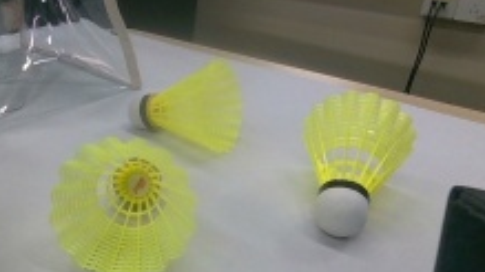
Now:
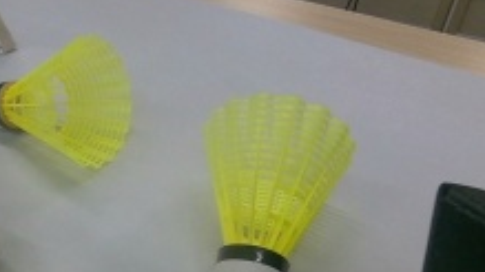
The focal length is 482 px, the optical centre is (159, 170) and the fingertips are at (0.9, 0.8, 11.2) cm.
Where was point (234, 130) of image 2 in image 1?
[331, 114]
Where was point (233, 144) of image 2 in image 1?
[330, 123]
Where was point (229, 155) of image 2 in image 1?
[326, 131]
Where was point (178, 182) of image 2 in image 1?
[279, 166]
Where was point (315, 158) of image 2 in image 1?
[388, 133]
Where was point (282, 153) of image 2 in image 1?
[365, 127]
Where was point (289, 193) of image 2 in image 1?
[370, 152]
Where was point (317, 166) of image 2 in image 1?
[390, 139]
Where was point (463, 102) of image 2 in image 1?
out of view
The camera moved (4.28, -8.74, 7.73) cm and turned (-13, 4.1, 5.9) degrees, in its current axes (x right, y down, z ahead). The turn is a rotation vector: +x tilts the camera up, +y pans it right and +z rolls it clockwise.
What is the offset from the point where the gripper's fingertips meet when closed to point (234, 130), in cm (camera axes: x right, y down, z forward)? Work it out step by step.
In image 1: (331, 114)
Lens distortion: small
Without the rotation = (331, 114) rotated by (13, -4.1, -5.9) degrees = (289, -16)
Shift in y = -16 - 130 = -146 px
Pixels from centre = -16 - 170 = -186 px
Depth = (focal length * move down - pixels from centre * move ahead) / shift = (482 * (-8.74) - (-186) * 7.73) / (-146) = (-4212.68 - (-1437.78)) / (-146) = -2774.9 / (-146) = 19.0 cm
Right of the camera = (x - centre x) * depth / focal length = (234 - 159) * 19.0 / 482 = 3.0 cm
Down from the camera = (y - centre y) * depth / focal length = (130 - 170) * 19.0 / 482 = -1.6 cm
Offset = (right, down, depth) - fingertips = (3.0, -1.6, 19.0) - (0.9, 0.8, 11.2) = (2.1, -2.4, 7.8) cm
Between the fingers? no
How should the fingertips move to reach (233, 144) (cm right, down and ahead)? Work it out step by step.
In image 1: (330, 123)
Lens distortion: small
Without the rotation = (330, 123) rotated by (13, -4.1, -5.9) degrees = (288, -6)
Shift in y = -6 - 144 = -150 px
Pixels from centre = -6 - 170 = -176 px
Depth = (focal length * move down - pixels from centre * move ahead) / shift = (482 * (-8.74) - (-176) * 7.73) / (-150) = (-4212.68 - (-1360.48)) / (-150) = -2852.2 / (-150) = 19.0 cm
Right of the camera = (x - centre x) * depth / focal length = (233 - 159) * 19.0 / 482 = 2.9 cm
Down from the camera = (y - centre y) * depth / focal length = (144 - 170) * 19.0 / 482 = -1.0 cm
Offset = (right, down, depth) - fingertips = (2.9, -1.0, 19.0) - (0.9, 0.8, 11.2) = (2.0, -1.8, 7.8) cm
Between the fingers? no
